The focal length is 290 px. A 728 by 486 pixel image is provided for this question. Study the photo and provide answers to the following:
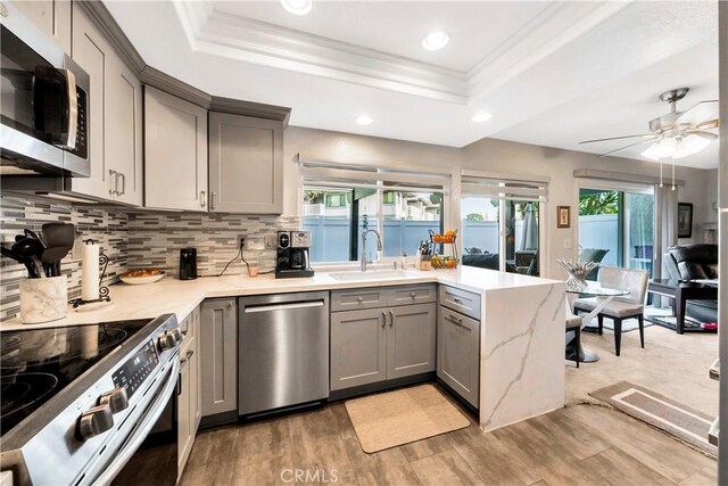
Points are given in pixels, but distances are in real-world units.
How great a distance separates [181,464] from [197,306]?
0.78 meters

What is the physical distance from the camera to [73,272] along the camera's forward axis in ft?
5.36

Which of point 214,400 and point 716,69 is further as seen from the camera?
point 716,69

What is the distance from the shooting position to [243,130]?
89.0 inches

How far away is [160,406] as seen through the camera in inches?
42.3

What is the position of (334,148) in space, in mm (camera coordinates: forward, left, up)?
(2879, 286, 930)

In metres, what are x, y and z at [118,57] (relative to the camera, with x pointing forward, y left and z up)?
(1.51, 1.27, 0.96)

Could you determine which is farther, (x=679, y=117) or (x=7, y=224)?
(x=679, y=117)

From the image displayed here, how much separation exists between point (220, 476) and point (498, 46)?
297 centimetres

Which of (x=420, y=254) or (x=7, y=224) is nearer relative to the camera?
(x=7, y=224)

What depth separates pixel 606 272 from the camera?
3584 mm

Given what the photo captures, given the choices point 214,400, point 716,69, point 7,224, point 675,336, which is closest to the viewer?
point 7,224

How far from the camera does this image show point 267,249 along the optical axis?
2686 millimetres

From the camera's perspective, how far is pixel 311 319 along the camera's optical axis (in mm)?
2051

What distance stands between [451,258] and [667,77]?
2205 millimetres

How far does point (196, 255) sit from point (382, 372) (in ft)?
5.80

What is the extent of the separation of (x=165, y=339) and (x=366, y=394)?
1635mm

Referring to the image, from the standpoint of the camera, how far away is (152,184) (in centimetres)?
183

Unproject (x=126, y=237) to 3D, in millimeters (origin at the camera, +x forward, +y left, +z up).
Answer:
(2250, 1826, 44)

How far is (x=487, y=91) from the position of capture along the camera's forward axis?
6.83ft

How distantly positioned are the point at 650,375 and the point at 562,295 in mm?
1503

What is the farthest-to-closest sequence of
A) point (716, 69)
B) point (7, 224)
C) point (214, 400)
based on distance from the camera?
point (716, 69), point (214, 400), point (7, 224)

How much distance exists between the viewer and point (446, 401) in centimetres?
222
